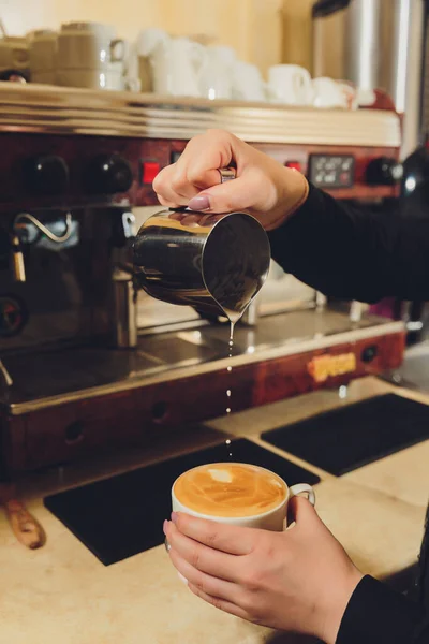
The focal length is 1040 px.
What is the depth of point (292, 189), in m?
1.064
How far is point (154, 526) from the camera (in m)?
1.041
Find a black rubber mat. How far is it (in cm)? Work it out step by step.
Pixel: (148, 499)
Endpoints: (69, 527), (279, 456)
Size in the image = sqrt((279 - 69)^2 + (527 - 456)^2) = 222 px
True size ≈ 23.0 cm
Distance from the camera = focal length * true size / size in the image = 1040 * 23.0 / 222 = 107.7 cm
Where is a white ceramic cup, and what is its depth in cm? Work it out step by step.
Pixel: (256, 520)
Endpoints: (165, 540), (314, 498)
Size in the image = sqrt((314 - 165)^2 + (540 - 498)^2) = 155 px
True size ≈ 13.1 cm
Distance from the camera = focal length * true size / size in the image = 1040 * 13.1 / 155 = 87.9 cm
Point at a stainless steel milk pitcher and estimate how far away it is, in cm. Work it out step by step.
Pixel: (203, 259)
Endpoints: (134, 251), (268, 267)
Size in the image = sqrt((268 - 134)^2 + (267 - 251)^2) = 135 px
True size ≈ 11.9 cm
Distance from the camera = focal length * true size / size in the image = 1040 * 11.9 / 135 = 91.7 cm
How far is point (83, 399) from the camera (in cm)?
110.7
